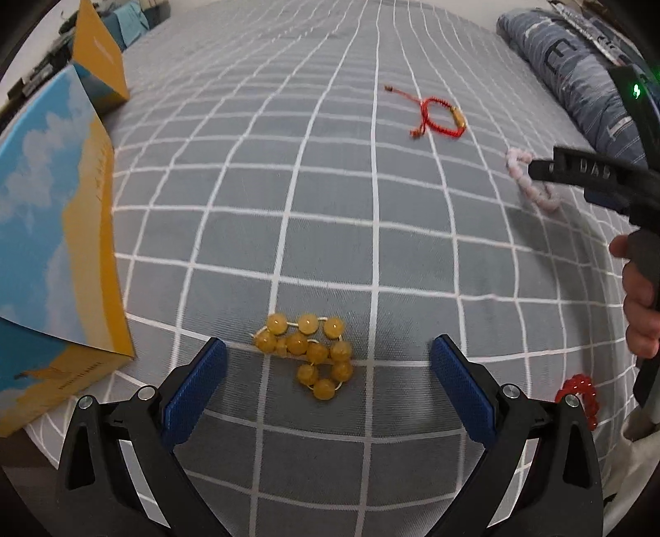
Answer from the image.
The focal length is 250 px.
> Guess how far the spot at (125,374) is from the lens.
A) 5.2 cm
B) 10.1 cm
B
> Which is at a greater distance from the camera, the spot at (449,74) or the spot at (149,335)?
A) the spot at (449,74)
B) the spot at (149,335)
A
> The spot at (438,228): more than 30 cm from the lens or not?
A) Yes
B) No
B
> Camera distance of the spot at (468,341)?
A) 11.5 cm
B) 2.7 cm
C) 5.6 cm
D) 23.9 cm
A
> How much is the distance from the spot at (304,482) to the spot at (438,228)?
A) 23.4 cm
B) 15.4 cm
B
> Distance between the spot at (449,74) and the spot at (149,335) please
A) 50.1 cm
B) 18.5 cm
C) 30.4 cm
A
